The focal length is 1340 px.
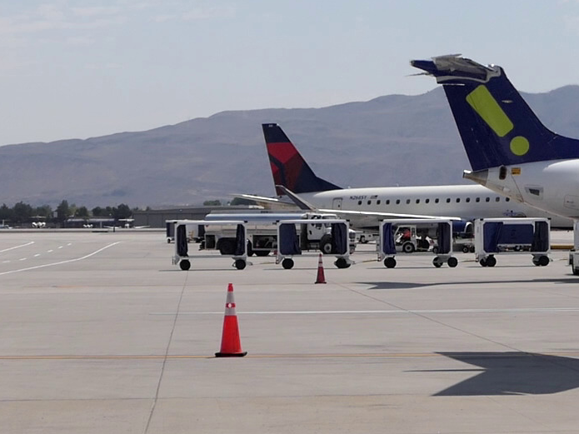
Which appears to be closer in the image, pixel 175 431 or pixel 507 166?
pixel 175 431

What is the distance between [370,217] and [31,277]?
111 feet

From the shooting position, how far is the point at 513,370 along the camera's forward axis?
52.3 feet

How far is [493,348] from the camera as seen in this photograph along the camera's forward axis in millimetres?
18659

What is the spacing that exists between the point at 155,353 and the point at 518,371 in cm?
544

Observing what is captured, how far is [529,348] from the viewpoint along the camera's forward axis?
1862 cm

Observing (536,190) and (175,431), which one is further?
(536,190)

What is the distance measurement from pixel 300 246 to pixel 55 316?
1087 inches

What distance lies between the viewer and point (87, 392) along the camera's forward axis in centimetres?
1460

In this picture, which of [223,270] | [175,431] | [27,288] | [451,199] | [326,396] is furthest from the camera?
[451,199]

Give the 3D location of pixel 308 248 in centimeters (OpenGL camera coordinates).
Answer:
(79, -127, -5375)

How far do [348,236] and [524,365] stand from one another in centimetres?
3887

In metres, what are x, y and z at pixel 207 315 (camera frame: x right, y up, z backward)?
(-1.55, -1.87, -25.87)

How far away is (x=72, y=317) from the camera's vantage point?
25798mm

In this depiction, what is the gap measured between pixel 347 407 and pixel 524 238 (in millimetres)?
38764

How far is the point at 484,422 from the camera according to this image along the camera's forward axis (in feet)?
38.9

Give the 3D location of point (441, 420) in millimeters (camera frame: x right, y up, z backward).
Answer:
(1370, -1839, -12048)

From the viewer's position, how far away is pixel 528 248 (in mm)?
50291

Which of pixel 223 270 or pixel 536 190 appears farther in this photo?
pixel 223 270

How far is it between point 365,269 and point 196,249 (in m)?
9.24

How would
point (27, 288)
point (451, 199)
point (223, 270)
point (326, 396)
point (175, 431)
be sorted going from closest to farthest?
point (175, 431)
point (326, 396)
point (27, 288)
point (223, 270)
point (451, 199)

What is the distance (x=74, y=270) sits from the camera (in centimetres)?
4991

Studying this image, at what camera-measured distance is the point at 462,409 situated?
500 inches
